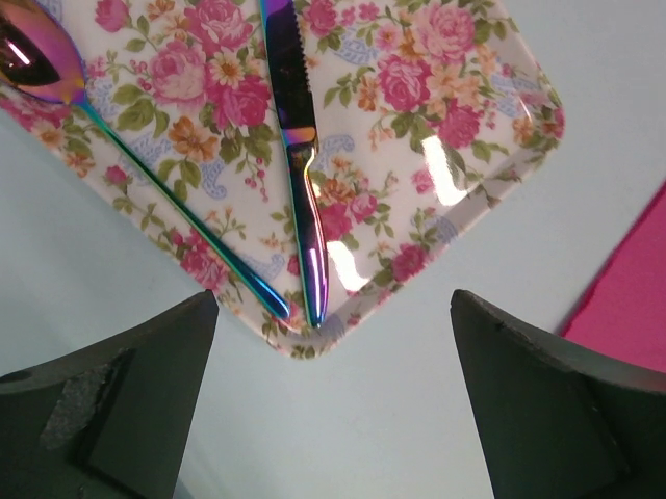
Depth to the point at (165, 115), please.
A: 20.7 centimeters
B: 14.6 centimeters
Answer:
A
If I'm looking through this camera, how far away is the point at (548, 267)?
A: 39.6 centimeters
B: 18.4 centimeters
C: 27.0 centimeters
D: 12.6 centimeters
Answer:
C
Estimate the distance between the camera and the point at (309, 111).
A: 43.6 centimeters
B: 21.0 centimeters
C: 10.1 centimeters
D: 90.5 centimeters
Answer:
B
